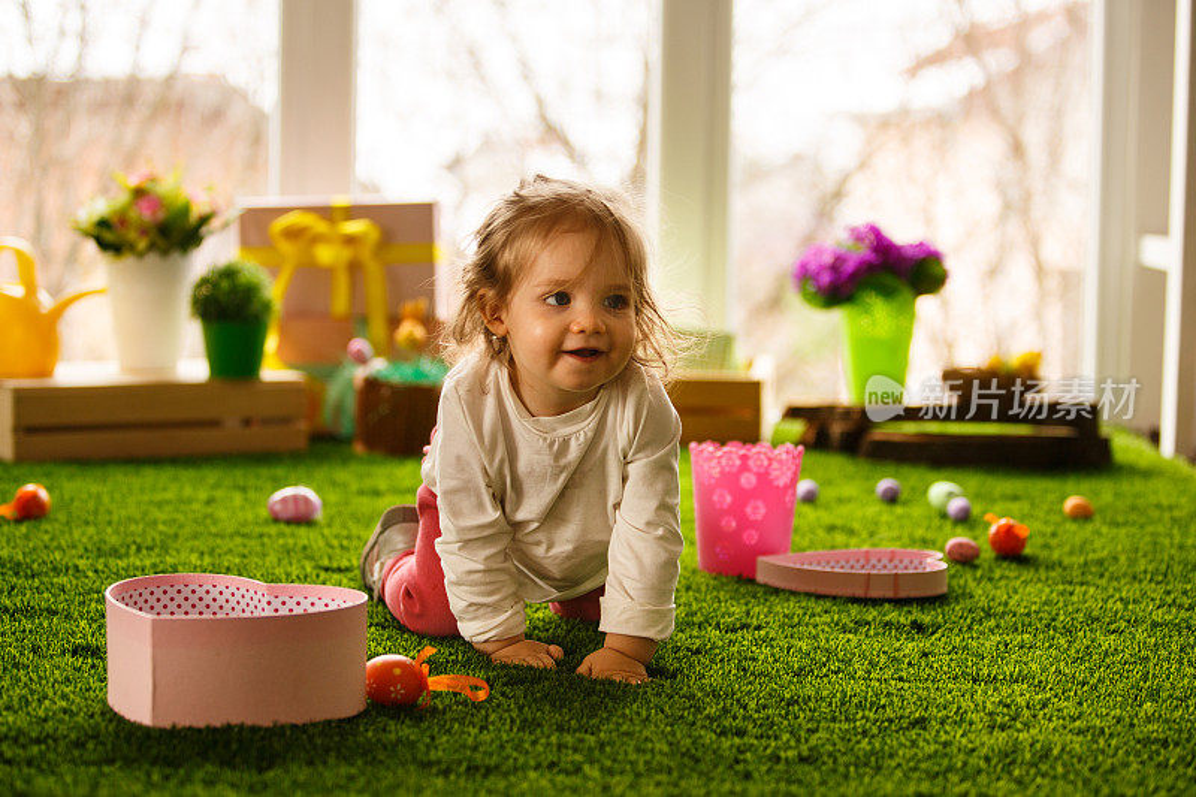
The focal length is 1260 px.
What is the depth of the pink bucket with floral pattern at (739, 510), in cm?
170.9
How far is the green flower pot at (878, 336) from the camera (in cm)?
301.4
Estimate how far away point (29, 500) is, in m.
1.919
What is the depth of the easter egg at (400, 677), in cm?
109.3
